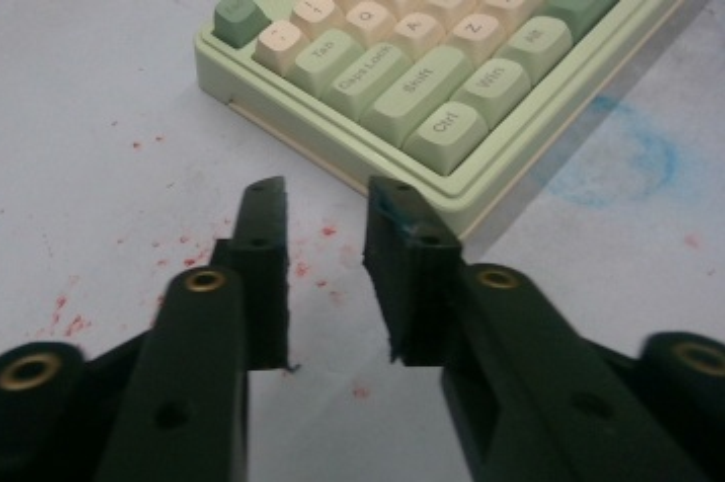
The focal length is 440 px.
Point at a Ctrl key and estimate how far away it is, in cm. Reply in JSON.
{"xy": [450, 132], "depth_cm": 13.5}
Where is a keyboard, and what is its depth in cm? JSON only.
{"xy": [422, 92], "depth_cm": 14.4}
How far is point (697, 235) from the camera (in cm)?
13.2
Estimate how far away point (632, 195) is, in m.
0.142
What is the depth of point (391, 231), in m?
0.093
